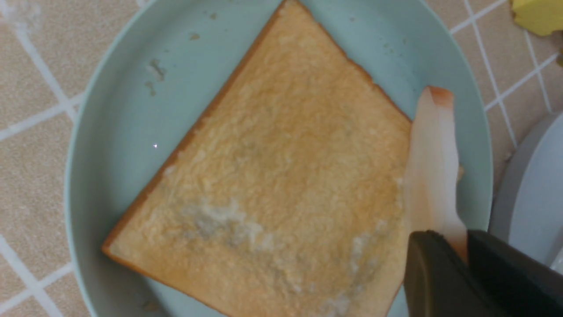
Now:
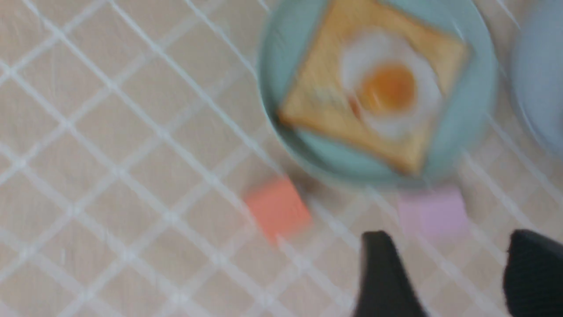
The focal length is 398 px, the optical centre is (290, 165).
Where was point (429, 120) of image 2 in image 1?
[385, 287]
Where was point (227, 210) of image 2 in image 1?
out of view
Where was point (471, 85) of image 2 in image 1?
hidden
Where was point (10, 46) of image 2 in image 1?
out of view
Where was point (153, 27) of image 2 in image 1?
out of view
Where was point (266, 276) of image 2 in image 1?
out of view
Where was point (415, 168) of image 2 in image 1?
out of view
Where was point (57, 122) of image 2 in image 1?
out of view
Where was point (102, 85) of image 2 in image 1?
out of view
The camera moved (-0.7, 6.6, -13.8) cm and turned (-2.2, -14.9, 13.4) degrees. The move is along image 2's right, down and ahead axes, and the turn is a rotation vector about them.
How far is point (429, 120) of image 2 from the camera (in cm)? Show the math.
Match in image 1: (385, 287)
Lens distortion: small
With the camera's turn undone = (385, 287) rotated by (2.2, 14.9, -13.4) degrees = (530, 243)
Disparity in y = 243 - 120 = 123 px
Pixels from centre = 243 - 165 = 78 px
Depth = (focal length * move down - pixels from centre * move ahead) / disparity = (398 * 6.6 - 78 * (-13.8)) / 123 = (2626.8 - (-1076.4)) / 123 = 3703.2 / 123 = 30.1 cm
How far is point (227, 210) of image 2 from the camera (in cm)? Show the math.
Match in image 1: out of view, so can't triangulate
Depth by eye: about 29.3 cm
